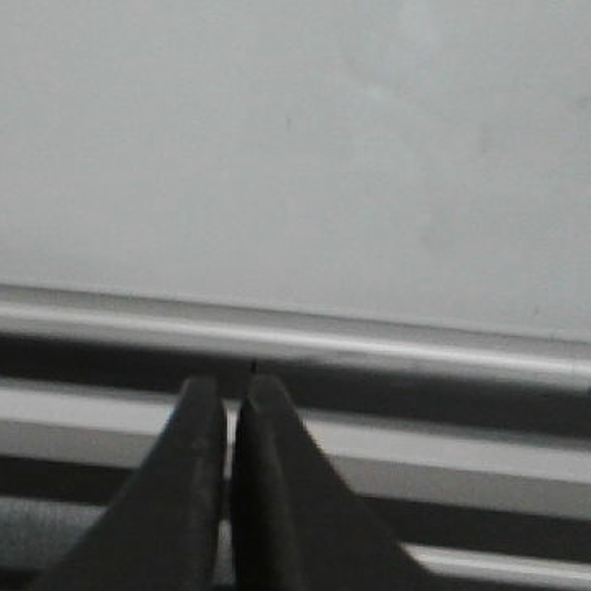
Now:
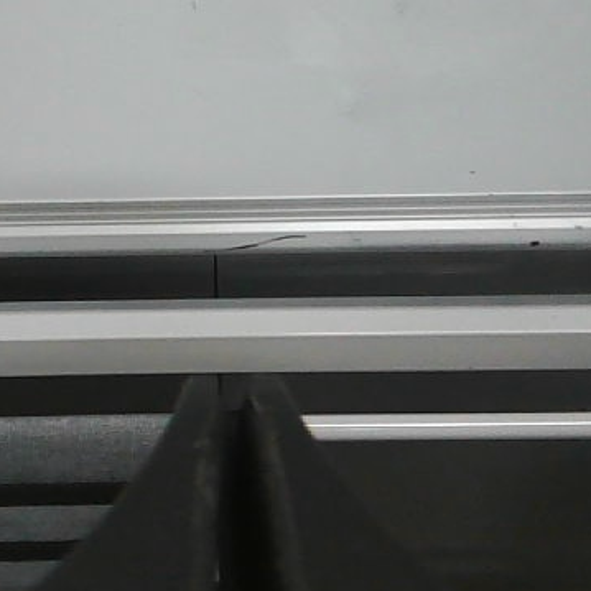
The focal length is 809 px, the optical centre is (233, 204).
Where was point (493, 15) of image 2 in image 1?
[570, 167]
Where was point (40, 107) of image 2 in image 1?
[127, 206]
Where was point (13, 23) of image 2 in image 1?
[116, 128]
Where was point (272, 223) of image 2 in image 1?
[334, 338]
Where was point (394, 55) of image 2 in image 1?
[470, 193]
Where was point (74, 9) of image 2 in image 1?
[174, 121]
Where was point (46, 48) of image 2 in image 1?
[142, 153]
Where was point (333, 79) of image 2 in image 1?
[409, 210]
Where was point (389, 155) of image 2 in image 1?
[455, 286]
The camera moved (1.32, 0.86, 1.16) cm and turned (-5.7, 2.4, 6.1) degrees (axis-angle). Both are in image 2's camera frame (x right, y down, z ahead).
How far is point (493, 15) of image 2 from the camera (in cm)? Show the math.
In image 1: (570, 167)
Lens distortion: small
With the camera's turn undone = (570, 167) rotated by (5.7, -2.4, -6.1) degrees = (525, 53)
Parallax in y = 53 - 15 = 38 px
Pixels from centre = 53 - 204 = -151 px
Depth = (focal length · move down - pixels from centre · move ahead) / parallax = (809 · 0.86 - (-151) · 1.16) / 38 = (695.74 - (-175.16)) / 38 = 870.9 / 38 = 22.9 cm
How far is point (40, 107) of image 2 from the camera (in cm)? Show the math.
In image 1: (127, 206)
Lens distortion: small
With the camera's turn undone = (127, 206) rotated by (5.7, -2.4, -6.1) degrees = (88, 138)
Parallax in x = 88 - 40 = 48 px
Pixels from centre = 88 - 233 = -145 px
Depth = (focal length · move right - pixels from centre · move ahead) / parallax = (809 · 1.32 - (-145) · 1.16) / 48 = (1067.88 - (-168.2)) / 48 = 1236.08 / 48 = 25.8 cm
